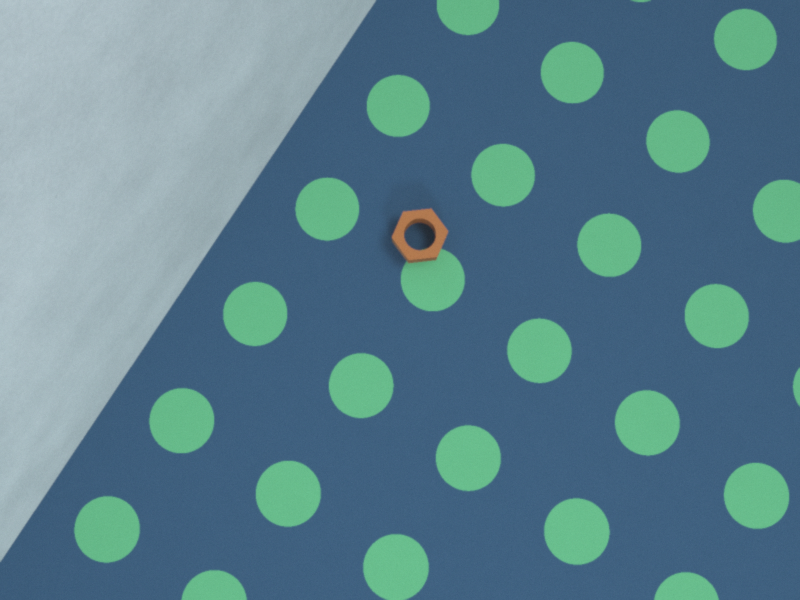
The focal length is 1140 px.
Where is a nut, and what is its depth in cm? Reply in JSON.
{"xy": [419, 218], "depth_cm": 29.7}
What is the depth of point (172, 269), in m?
0.280
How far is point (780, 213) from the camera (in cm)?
30.3
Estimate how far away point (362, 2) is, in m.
0.296
